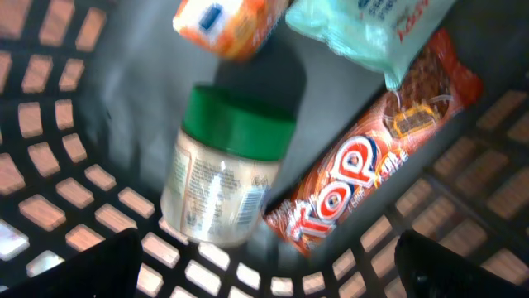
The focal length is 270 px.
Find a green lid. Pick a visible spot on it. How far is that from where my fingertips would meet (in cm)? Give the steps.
Where the fingertips would meet: pixel (263, 244), depth: about 9.5 cm
Green lid: pixel (237, 125), depth: about 13.4 cm
Ahead = object depth - fingertip depth = 13.4 - 9.5 = 3.9 cm
Right of the fingertips: about -1.3 cm
Down from the fingertips: about -4.5 cm
Total distance = sqrt(ahead^2 + right^2 + down^2) = sqrt(3.9^2 + (-1.3)^2 + (-4.5)^2) = 6.1 cm
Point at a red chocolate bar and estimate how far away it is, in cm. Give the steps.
Pixel: (405, 118)
Edge pixels: (292, 243), (459, 62)
Apparent span = sqrt((459 - 292)^2 + (243 - 62)^2) = 246 px
Physical span: about 16.6 cm
Distance = focal length * physical span / apparent span = 270 * 16.6 / 246 = 18.2 cm
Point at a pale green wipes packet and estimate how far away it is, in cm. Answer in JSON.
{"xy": [375, 31], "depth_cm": 15.2}
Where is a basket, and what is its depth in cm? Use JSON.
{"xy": [79, 189], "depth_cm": 17.8}
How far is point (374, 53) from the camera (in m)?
0.16
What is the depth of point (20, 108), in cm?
15.6
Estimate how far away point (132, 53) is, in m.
0.19
